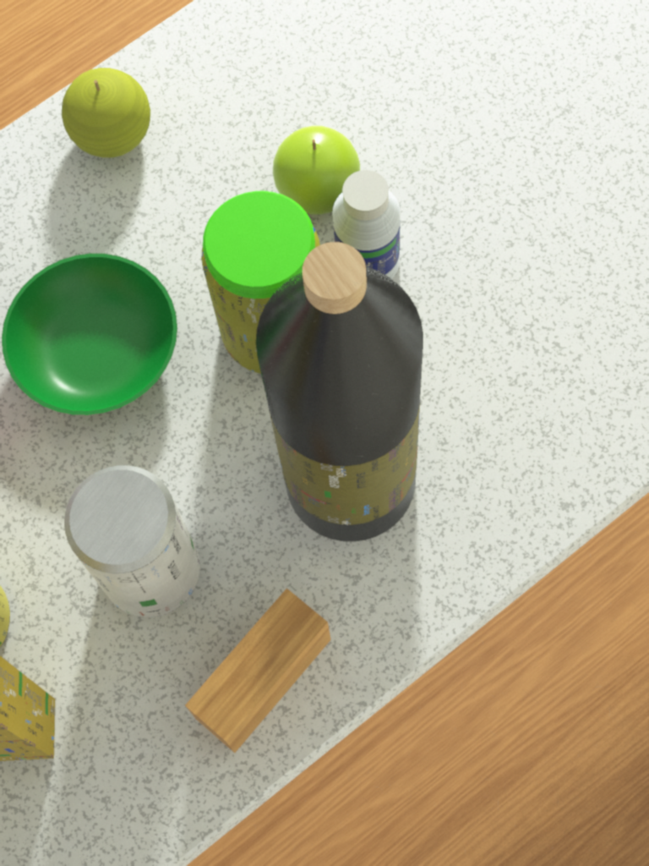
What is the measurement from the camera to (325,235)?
102.9 centimetres

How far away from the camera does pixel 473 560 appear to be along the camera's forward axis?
0.940 m

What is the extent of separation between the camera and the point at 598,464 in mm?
960

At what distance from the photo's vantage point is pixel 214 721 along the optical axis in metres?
0.859

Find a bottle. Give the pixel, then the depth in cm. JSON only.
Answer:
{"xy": [369, 221], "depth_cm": 93.5}

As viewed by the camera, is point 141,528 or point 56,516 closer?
point 141,528

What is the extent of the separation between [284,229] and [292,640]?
25.3 centimetres

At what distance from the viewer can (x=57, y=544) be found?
95.7cm

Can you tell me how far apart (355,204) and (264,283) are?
9.8cm

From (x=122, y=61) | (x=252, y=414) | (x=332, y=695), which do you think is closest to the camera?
(x=332, y=695)

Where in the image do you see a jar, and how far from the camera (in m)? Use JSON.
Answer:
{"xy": [252, 262], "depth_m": 0.874}

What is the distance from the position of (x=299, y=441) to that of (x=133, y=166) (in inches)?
14.18

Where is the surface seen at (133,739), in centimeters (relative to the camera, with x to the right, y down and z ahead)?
(-12.2, 19.5, 90.9)

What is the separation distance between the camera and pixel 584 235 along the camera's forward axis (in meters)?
1.020

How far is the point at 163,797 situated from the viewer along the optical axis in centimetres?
89.6

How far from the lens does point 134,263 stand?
0.993 m

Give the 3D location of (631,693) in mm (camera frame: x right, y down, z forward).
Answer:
(354, 299, 1643)

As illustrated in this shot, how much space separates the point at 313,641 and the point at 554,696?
0.830 meters

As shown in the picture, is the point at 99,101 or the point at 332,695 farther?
the point at 99,101
